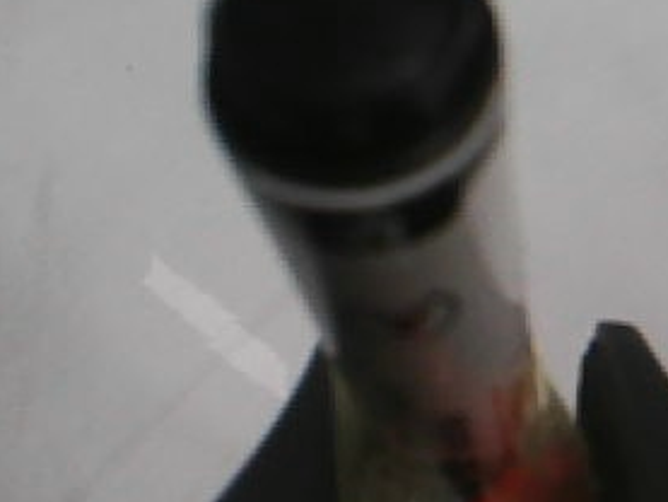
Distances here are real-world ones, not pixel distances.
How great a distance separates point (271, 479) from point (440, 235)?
0.095 feet

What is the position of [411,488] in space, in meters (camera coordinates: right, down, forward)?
(0.006, 0.018, 0.094)

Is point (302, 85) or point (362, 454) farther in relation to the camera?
point (362, 454)

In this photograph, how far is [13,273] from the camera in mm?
265

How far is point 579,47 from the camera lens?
0.225 meters

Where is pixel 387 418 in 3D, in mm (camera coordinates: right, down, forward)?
(4, 13, 96)

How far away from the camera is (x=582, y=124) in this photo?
221mm

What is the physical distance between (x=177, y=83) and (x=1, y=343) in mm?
65

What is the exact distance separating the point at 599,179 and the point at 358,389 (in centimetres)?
12.9

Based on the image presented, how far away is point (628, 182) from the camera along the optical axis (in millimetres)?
215

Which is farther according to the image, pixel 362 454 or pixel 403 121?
pixel 362 454

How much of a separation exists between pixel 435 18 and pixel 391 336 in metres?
0.025

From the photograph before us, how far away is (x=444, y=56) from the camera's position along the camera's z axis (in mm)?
61

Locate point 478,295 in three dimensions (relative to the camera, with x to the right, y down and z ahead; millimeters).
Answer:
(10, 3, 78)

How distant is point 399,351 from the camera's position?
0.080 meters

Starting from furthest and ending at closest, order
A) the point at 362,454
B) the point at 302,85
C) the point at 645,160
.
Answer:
the point at 645,160
the point at 362,454
the point at 302,85

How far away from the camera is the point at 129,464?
24.2cm

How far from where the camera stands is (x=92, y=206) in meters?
0.262

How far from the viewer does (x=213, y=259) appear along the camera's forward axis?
0.247m

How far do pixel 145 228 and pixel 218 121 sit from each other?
0.640 ft

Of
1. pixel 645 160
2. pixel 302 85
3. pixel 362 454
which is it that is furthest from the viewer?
pixel 645 160

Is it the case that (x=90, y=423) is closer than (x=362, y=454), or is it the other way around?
(x=362, y=454)
